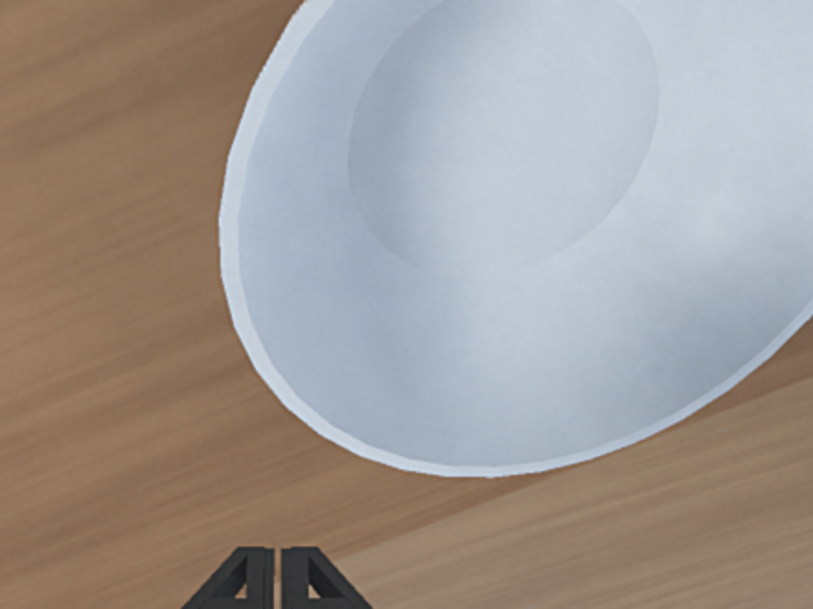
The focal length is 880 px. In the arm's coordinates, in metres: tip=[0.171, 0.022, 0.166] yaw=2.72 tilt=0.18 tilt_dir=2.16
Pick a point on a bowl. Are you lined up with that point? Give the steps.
Bowl: at (545, 214)
Where the gripper would land: (222, 269)
Offset right in the image: about 0.071 m
Offset up in the image: about 0.011 m
Image right, in the arm's axes = (cos(yaw), sin(yaw)) = (cos(2.72), sin(2.72)) = (-0.912, 0.409)
Image up, in the arm's axes = (-sin(yaw), cos(yaw)) = (-0.409, -0.912)
Move = offset right * image right + offset up * image up = 0.071 * (-0.912, 0.409) + 0.011 * (-0.409, -0.912) = (-0.069, 0.019) m
New position = tip + move = (0.171, 0.022) + (-0.069, 0.019) = (0.102, 0.041) m
Length of the move = sqrt((-0.069)^2 + 0.019^2) = 0.072 m
Lined up (within 0.02 m)? 0.072 >= 0.02, so no
